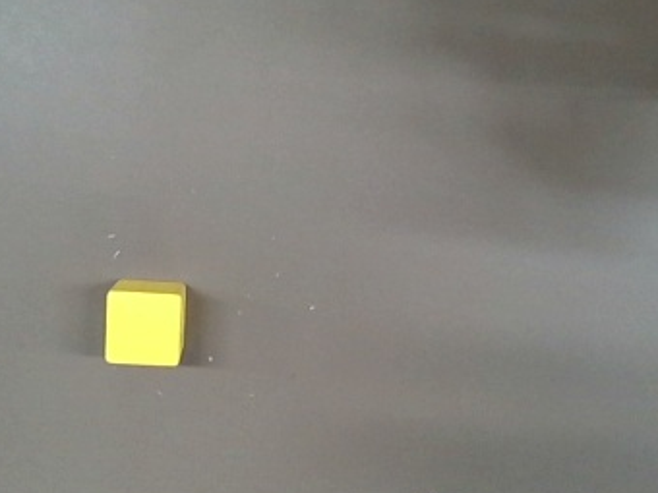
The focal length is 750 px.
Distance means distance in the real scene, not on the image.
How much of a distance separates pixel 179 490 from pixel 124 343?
14.3cm

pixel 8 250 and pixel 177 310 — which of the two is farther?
pixel 8 250

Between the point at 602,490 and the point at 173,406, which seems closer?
the point at 173,406

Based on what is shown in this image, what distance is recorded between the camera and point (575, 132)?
0.55m

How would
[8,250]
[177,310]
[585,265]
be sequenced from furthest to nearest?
[585,265]
[8,250]
[177,310]

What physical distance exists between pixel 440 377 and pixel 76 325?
0.27 m

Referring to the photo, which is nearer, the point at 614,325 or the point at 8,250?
the point at 8,250

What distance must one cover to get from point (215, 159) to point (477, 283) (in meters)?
0.21

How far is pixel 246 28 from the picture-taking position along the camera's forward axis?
0.52 m

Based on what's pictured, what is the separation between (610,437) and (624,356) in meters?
0.06

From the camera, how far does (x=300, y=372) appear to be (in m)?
0.55

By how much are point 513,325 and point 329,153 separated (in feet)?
0.60

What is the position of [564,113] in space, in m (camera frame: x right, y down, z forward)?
(0.165, -0.095, 0.546)

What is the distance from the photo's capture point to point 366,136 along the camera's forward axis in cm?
53.4

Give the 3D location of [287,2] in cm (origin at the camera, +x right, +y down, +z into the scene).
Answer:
(-3.0, -16.9, 51.8)

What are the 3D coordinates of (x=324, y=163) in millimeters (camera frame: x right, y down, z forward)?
(-4, -59, 534)

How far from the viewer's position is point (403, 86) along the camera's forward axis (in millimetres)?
533

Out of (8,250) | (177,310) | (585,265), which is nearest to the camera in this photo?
(177,310)

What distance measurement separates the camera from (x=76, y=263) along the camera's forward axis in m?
0.53

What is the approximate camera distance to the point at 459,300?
1.821ft

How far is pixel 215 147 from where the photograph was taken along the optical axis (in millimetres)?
525

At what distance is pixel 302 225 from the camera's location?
0.54 metres

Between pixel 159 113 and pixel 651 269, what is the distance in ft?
1.22
